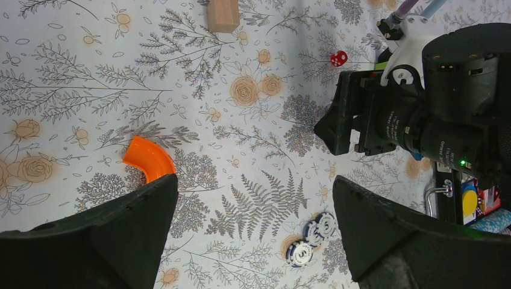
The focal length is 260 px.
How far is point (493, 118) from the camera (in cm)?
18.5
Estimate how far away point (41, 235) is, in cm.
6.2
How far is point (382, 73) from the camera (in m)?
0.282
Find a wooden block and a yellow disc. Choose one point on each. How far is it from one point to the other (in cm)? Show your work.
Wooden block: at (228, 19), depth ≈ 29.4 cm
Yellow disc: at (469, 197), depth ≈ 51.0 cm
Offset in the image plane ≈ 51.7 cm
Depth offset = 51.0 − 29.4 = 21.6 cm
Straight-line distance = √(offset in the image plane² + depth offset²) = √(51.7² + 21.6²) = 56.0 cm
